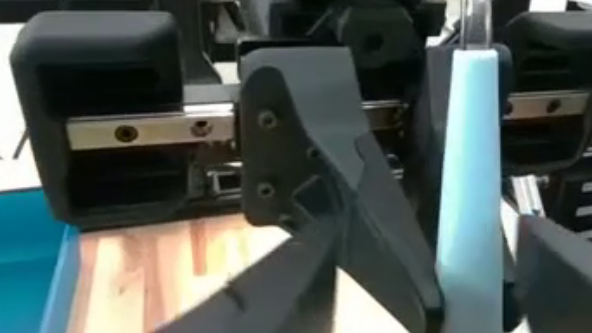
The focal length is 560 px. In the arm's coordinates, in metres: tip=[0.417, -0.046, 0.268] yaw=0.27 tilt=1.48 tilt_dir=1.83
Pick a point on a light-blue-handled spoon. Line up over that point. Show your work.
Light-blue-handled spoon: at (466, 169)
Where the gripper would land: (427, 278)
Gap right in the picture ~ 0.007 m
Gap up in the picture ~ 0.005 m
Picture right, in the arm's axes = (cos(yaw), sin(yaw)) = (cos(0.27), sin(0.27)) = (0.964, 0.267)
Picture up, in the arm's axes = (-sin(yaw), cos(yaw)) = (-0.267, 0.964)
Move = gap right * picture right + gap up * picture up = 0.007 * (0.964, 0.267) + 0.005 * (-0.267, 0.964) = (0.005, 0.007) m
New position = tip + move = (0.417, -0.046) + (0.005, 0.007) = (0.422, -0.039) m
Length of the move = sqrt(0.005**2 + 0.007**2) = 0.009 m
Lined up before moving (within 0.02 m)? 0.009 < 0.02, so yes
